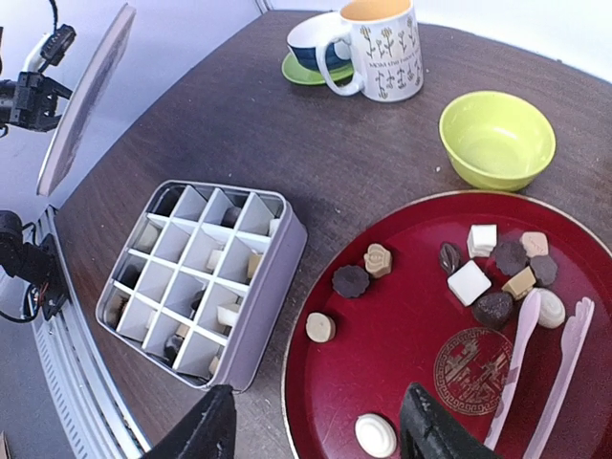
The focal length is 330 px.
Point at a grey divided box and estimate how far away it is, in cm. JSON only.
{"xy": [217, 274], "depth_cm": 27.2}
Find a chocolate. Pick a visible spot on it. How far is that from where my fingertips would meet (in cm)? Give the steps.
Where the fingertips would meet: at (316, 400), depth ~ 9.2 cm
Chocolate: at (351, 279), depth ~ 26.4 cm
Ahead = object depth - fingertip depth = 26.4 - 9.2 = 17.2 cm
Right of the fingertips ~ 3.2 cm
Down from the fingertips ~ -1.1 cm
Straight-line distance = sqrt(ahead**2 + right**2 + down**2) = sqrt(17.2**2 + 3.2**2 + (-1.1)**2) = 17.5 cm
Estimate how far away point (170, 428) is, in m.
0.261
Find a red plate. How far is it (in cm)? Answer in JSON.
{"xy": [404, 334], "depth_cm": 24.4}
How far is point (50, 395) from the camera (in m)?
0.318
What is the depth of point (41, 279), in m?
0.413
